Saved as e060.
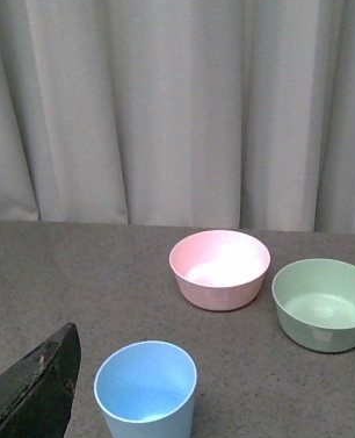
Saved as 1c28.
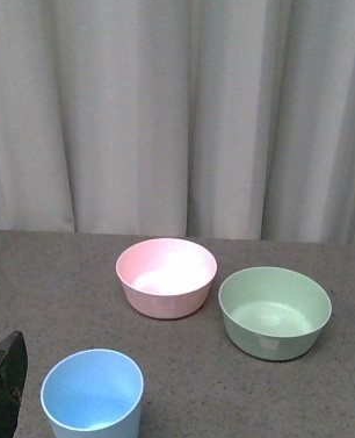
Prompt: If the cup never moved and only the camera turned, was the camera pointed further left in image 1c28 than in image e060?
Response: No

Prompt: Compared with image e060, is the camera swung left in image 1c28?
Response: No

